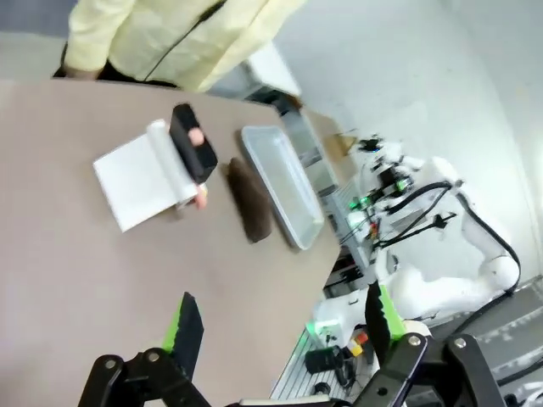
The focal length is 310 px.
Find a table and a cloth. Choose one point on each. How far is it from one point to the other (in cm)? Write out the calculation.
Table: pixel (69, 281), depth ≈ 27.5 cm
Cloth: pixel (248, 204), depth ≈ 62.3 cm
Difference in the image plane ≈ 19.2 cm
Depth difference = 62.3 − 27.5 = 34.8 cm
Straight-line distance = √(difference in the image plane² + depth difference²) = √(19.2² + 34.8²) = 39.7 cm
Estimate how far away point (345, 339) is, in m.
1.019
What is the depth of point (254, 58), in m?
1.206
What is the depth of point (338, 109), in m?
3.841
